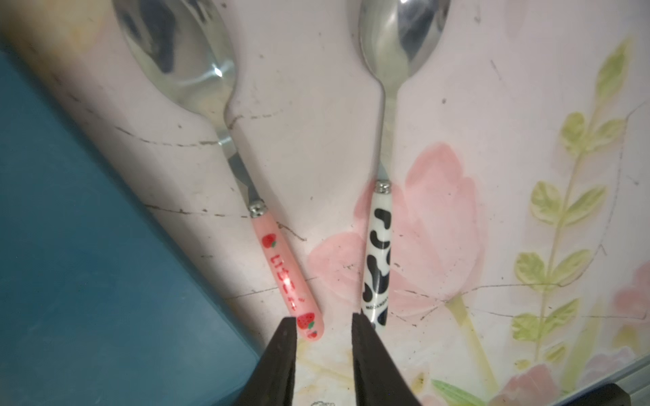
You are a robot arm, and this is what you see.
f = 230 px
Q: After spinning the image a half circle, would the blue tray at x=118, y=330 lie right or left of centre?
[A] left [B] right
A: B
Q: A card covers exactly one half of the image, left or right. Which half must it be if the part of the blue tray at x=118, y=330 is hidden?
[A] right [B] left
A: B
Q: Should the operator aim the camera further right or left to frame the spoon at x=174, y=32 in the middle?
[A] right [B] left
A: B
